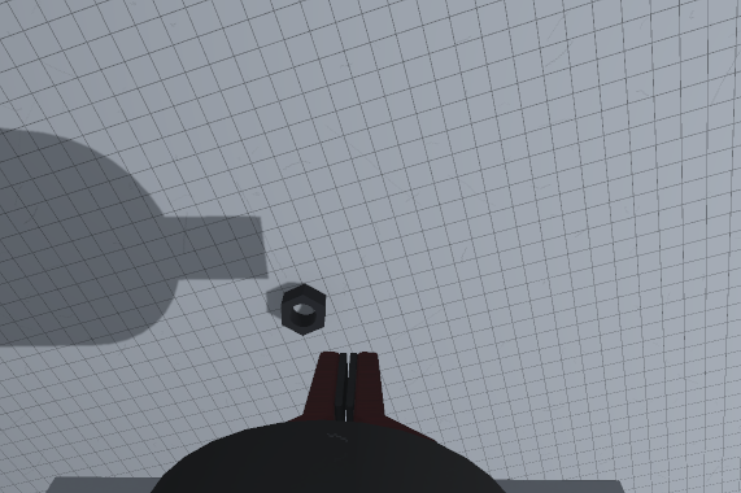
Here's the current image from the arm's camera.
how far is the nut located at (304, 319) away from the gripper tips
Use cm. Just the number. 6.4
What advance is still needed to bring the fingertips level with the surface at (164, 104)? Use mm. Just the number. 60
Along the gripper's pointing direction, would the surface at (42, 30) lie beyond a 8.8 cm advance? no
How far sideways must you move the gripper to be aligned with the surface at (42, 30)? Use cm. 9.3 left
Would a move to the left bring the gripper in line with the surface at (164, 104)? yes
